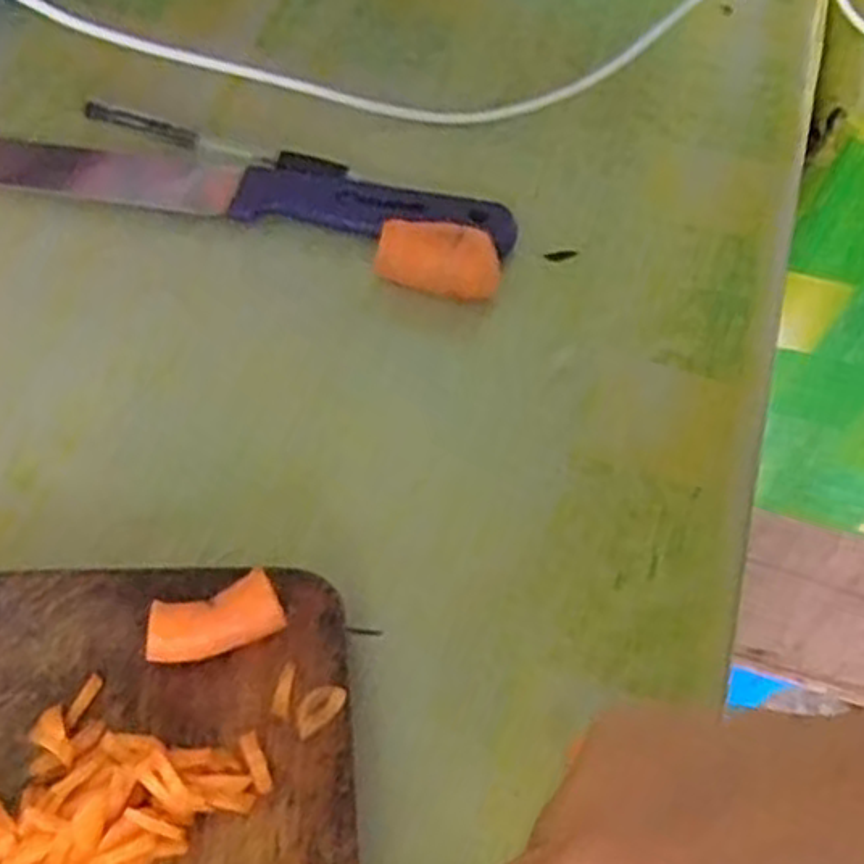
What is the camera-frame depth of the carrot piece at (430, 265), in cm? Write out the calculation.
Opposite edges: (376, 245), (501, 269)
Physical size across the line of sight ≈ 4.8 cm
Size in pixels = √((501 - 376)² + (269 - 245)²) = 127 px
Focal length ≈ 1020 px
Depth = focal length · physical size / size in pixels = 1020 · 4.8 / 127 = 38.6 cm
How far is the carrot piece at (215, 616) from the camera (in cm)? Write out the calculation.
Opposite edges: (144, 647), (281, 602)
Physical size across the line of sight ≈ 3.9 cm
Size in pixels = √((281 - 144)² + (647 - 602)²) = 144 px
Depth = focal length · physical size / size in pixels = 1020 · 3.9 / 144 = 27.6 cm
